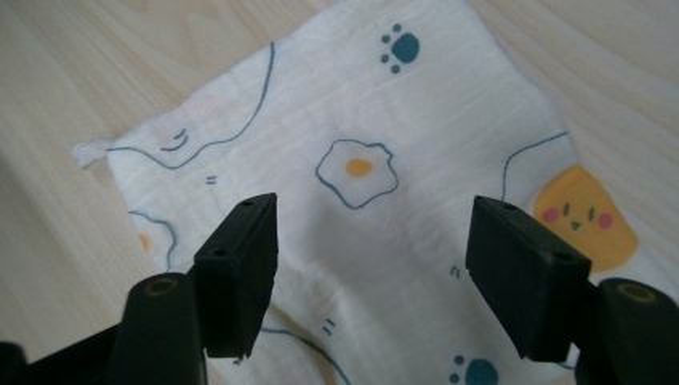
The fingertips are 1 inch off the work surface.
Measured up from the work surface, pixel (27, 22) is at 0 inches.
